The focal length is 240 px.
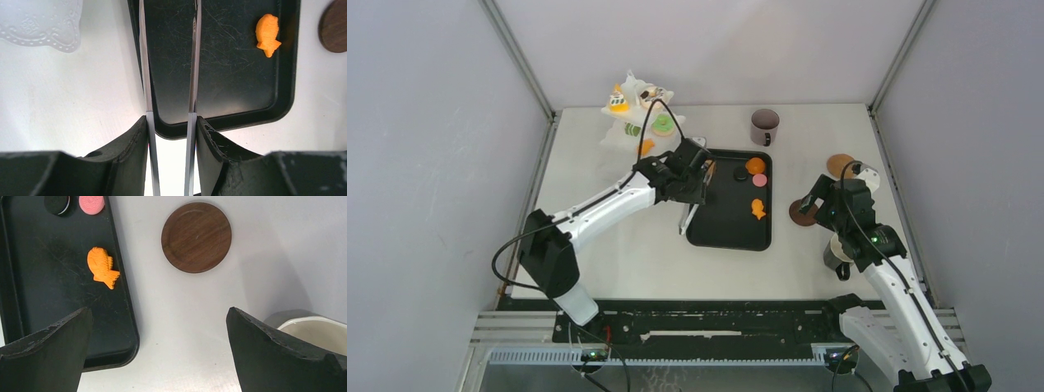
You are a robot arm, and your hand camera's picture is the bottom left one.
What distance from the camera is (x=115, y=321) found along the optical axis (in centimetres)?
34.6

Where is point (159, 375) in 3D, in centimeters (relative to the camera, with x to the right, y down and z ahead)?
(-1.9, 11.0, 32.8)

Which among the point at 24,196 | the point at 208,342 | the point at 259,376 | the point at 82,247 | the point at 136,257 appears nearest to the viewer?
the point at 259,376

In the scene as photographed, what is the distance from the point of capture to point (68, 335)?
0.358ft

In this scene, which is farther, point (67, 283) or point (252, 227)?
point (67, 283)

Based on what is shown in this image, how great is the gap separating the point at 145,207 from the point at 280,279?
0.196 metres

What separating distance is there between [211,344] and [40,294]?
0.284 metres

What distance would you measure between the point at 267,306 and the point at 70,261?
0.287 m

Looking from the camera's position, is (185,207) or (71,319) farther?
(185,207)

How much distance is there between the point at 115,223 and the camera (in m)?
0.341

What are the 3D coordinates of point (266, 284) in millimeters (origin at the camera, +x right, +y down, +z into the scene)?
(108, -12, 285)

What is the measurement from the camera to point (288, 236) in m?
0.276

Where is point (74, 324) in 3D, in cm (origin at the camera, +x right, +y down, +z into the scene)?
(-4.9, 1.5, 11.7)

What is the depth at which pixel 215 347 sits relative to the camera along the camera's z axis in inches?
12.00

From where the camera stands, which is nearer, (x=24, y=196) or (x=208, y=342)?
(x=208, y=342)

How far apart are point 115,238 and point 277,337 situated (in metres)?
0.268

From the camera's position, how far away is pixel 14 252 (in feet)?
1.315

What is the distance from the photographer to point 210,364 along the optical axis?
308 millimetres

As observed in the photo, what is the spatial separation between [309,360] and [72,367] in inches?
3.91

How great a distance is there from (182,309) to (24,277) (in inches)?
11.04

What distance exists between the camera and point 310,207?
0.879 ft

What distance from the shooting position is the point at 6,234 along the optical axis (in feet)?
1.331

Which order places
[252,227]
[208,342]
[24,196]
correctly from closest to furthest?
[252,227]
[208,342]
[24,196]
